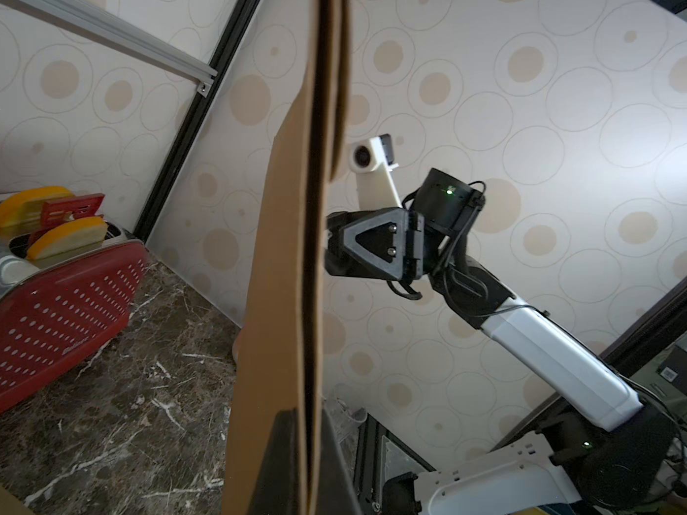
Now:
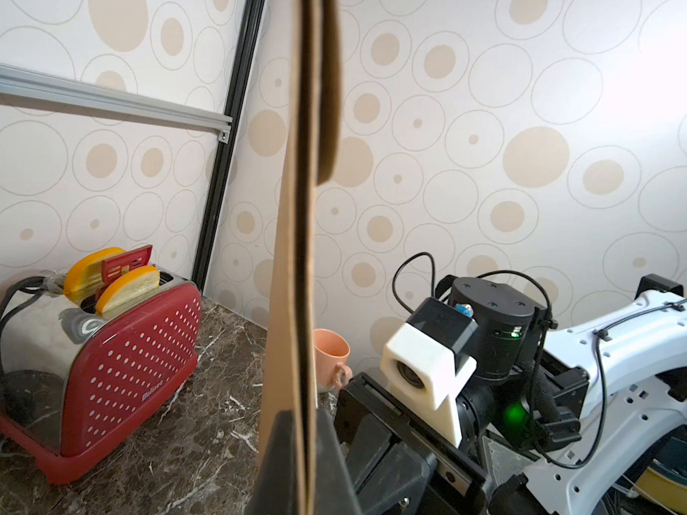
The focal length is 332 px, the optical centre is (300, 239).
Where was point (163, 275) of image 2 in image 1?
[110, 228]
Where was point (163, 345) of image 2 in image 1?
[97, 302]
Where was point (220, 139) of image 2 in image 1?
[199, 91]
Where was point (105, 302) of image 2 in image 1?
[40, 249]
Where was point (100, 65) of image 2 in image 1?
out of view
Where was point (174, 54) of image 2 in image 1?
out of view
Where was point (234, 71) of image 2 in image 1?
[230, 22]
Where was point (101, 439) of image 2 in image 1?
[7, 390]
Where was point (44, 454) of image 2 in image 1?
out of view
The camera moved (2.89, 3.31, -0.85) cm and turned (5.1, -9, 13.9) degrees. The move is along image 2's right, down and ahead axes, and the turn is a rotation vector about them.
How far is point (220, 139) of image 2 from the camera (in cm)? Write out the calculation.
Match in image 1: (199, 91)
Lens distortion: small, but non-square pixels can throw off triangulation
Estimated depth ≈ 84.1 cm
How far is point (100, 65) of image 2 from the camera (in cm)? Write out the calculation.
Match in image 1: out of view, so can't triangulate
Estimated depth ≈ 51.8 cm
